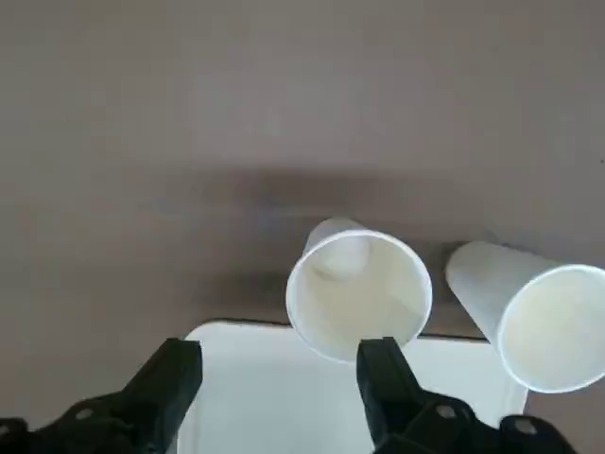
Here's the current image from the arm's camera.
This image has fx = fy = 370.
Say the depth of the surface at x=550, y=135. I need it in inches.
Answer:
The surface at x=550, y=135 sits about 11.3 inches away.
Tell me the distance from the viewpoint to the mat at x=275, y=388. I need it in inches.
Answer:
Approximately 12.6 inches.
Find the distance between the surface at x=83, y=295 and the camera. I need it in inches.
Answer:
Around 11.9 inches.
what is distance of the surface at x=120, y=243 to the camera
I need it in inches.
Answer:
Maybe 11.6 inches.
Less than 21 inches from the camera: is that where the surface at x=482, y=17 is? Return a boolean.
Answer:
True
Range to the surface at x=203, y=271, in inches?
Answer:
The surface at x=203, y=271 sits about 11.9 inches away.
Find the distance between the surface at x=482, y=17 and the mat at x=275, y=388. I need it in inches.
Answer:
Around 13.4 inches.
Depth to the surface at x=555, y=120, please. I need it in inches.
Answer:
Roughly 11.2 inches.
